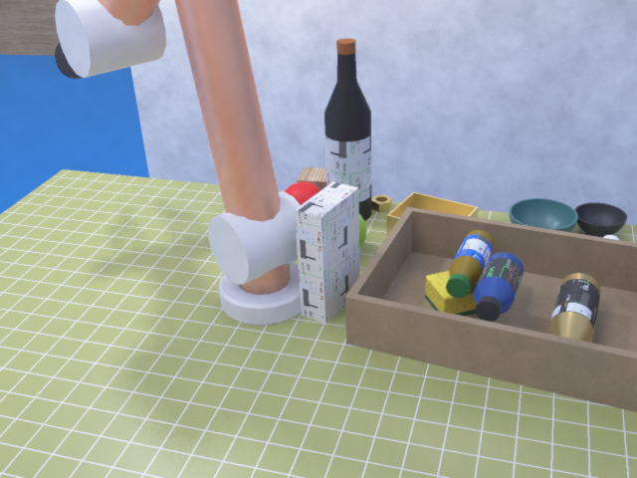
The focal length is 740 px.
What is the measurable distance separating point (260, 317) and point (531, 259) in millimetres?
408

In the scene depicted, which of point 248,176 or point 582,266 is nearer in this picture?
point 248,176

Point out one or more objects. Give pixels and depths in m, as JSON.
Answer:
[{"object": "box", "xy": [327, 250], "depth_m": 0.961}, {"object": "nut", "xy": [381, 203], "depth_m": 1.273}]

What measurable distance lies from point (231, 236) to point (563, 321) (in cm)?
43.2

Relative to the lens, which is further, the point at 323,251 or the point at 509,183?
the point at 509,183

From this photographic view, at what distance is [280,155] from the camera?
172.6 cm

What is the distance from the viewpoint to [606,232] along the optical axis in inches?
45.41

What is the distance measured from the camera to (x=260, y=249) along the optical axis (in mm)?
956

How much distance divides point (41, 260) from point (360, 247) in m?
0.515

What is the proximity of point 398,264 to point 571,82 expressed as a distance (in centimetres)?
62.5

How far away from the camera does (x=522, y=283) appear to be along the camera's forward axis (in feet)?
3.507

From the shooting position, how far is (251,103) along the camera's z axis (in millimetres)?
927

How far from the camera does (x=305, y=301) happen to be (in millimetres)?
1010

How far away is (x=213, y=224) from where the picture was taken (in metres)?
0.988

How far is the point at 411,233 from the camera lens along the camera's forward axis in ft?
3.743

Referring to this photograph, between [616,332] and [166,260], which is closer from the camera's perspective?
[616,332]

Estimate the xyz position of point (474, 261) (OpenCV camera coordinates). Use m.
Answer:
(0.208, 0.030, 0.981)

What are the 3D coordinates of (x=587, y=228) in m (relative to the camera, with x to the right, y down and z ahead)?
(0.425, -0.017, 1.162)
